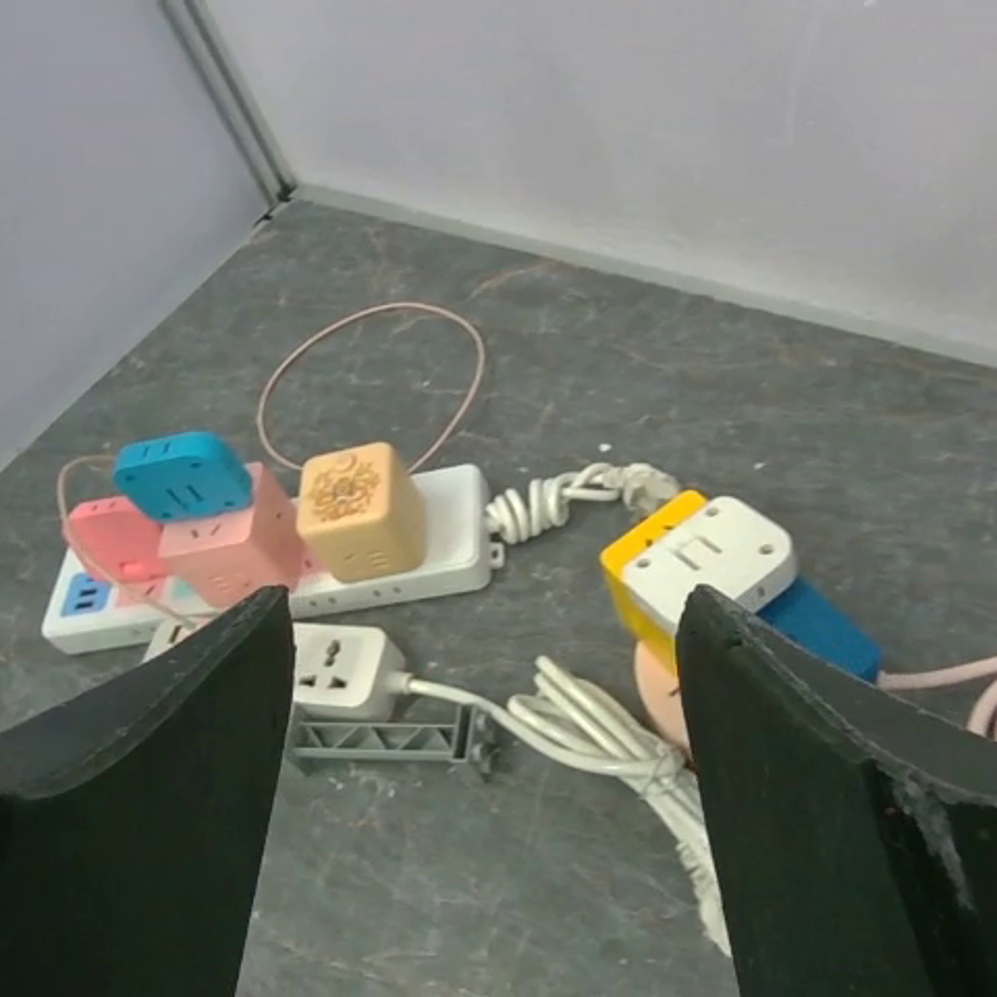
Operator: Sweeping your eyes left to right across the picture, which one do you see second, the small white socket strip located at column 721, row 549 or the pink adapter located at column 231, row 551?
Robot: The small white socket strip
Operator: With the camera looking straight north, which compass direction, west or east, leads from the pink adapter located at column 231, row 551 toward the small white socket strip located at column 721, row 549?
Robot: East
